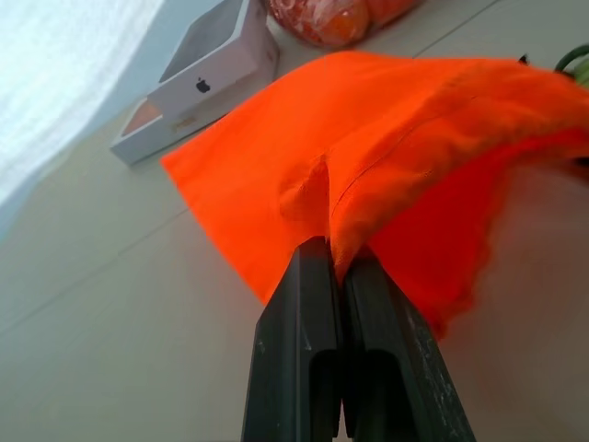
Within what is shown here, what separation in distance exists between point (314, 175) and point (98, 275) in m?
0.253

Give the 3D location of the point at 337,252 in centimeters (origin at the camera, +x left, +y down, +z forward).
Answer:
(-0.9, 0.6, 7.5)

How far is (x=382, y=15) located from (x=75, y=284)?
330 mm

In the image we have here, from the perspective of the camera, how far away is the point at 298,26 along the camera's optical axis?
0.328 m

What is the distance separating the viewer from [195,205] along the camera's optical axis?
21.8 centimetres

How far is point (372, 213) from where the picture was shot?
0.078m

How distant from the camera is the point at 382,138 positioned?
3.35 inches

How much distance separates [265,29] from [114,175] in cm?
24.8

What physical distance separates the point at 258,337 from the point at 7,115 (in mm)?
896

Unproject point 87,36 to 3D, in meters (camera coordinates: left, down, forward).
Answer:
(0.418, -0.377, 0.726)

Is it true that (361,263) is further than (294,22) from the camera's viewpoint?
No

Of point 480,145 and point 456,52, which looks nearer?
point 480,145

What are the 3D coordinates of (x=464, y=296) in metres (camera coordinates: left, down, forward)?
(-0.053, 0.024, 0.114)

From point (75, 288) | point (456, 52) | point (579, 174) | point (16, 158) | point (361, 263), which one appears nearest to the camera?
point (361, 263)

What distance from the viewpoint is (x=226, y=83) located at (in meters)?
0.323

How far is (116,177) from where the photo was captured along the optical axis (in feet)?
1.418

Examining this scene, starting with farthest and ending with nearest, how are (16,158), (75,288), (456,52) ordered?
(16,158) > (75,288) > (456,52)

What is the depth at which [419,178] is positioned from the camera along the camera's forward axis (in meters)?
0.082

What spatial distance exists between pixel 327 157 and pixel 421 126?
2.7 centimetres

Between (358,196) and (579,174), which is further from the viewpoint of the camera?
(579,174)

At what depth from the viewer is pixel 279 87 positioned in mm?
228

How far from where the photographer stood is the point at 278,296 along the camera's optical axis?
0.233 ft

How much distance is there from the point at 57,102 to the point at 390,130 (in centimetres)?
85.9
